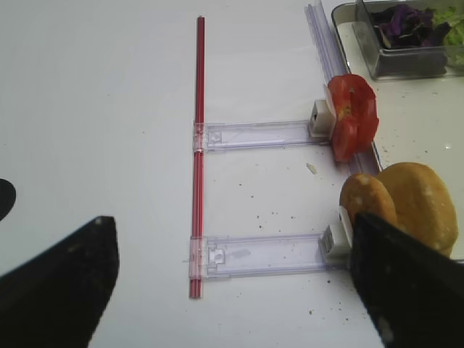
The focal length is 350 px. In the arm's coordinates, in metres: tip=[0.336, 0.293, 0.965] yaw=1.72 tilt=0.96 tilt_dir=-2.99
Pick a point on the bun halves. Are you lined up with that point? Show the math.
Bun halves: at (406, 204)
Where the gripper would land if lowered vertically: (235, 331)
Gap right in the picture ≈ 0.126 m
Gap up in the picture ≈ 0.070 m
Picture right, in the arm's axes = (cos(yaw), sin(yaw)) = (cos(1.72), sin(1.72)) = (-0.149, 0.989)
Picture up, in the arm's axes = (-sin(yaw), cos(yaw)) = (-0.989, -0.149)
Move = gap right × picture right + gap up × picture up = 0.126 × (-0.149, 0.989) + 0.070 × (-0.989, -0.149) = (-0.088, 0.114) m
Target = tip + move = (0.336, 0.293) + (-0.088, 0.114) = (0.248, 0.407) m
Length of the move = √((-0.088)² + 0.114²) = 0.144 m
Lined up (within 0.02 m)? 0.144 ≥ 0.02, so no
